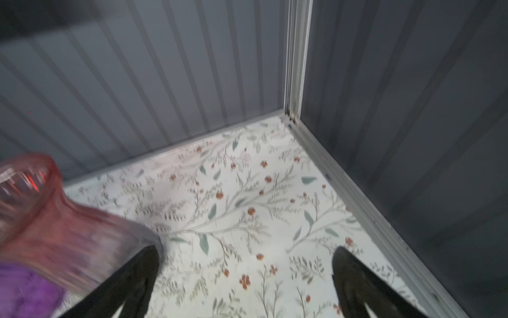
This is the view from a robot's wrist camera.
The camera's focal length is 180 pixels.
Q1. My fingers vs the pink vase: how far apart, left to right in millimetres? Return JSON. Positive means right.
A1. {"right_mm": -187}

